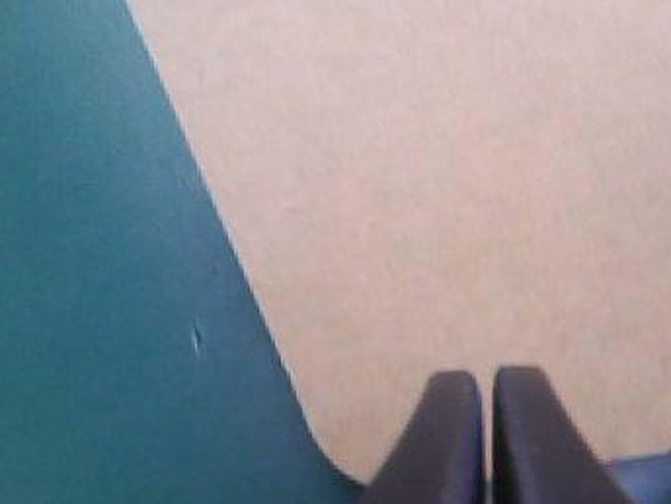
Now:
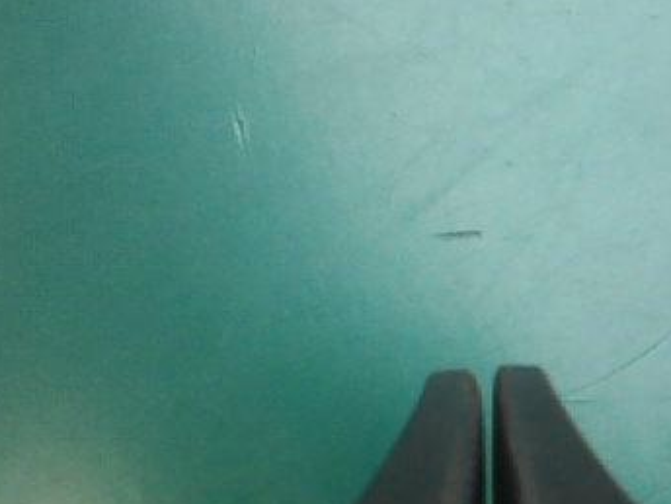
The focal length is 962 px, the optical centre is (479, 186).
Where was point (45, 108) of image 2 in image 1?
[24, 322]
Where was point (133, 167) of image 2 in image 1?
[99, 375]
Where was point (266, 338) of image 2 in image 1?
out of view
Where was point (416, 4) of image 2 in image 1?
[355, 232]
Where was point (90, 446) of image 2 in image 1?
out of view
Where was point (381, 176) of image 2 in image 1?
[319, 383]
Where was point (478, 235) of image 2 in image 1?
hidden
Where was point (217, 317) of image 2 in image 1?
out of view
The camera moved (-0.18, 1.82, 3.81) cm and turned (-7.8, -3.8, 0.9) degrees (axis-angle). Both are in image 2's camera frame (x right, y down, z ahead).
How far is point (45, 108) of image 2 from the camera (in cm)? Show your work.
Match in image 1: (24, 322)
Lens distortion: small
Without the rotation = (24, 322) rotated by (7.8, 3.8, -0.9) degrees = (105, 195)
Shift in y = 195 - 108 = 87 px
Pixels from centre = 195 - 186 = 9 px
Depth = (focal length * move down - pixels from centre * move ahead) / shift = (962 * 1.82 - 9 * 3.81) / 87 = (1750.84 - 34.29) / 87 = 1716.55 / 87 = 19.7 cm
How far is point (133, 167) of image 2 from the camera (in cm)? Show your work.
Match in image 1: (99, 375)
Lens distortion: small
Without the rotation = (99, 375) rotated by (7.8, 3.8, -0.9) degrees = (179, 244)
Shift in y = 244 - 167 = 77 px
Pixels from centre = 244 - 186 = 58 px
Depth = (focal length * move down - pixels from centre * move ahead) / shift = (962 * 1.82 - 58 * 3.81) / 77 = (1750.84 - 220.98) / 77 = 1529.86 / 77 = 19.9 cm
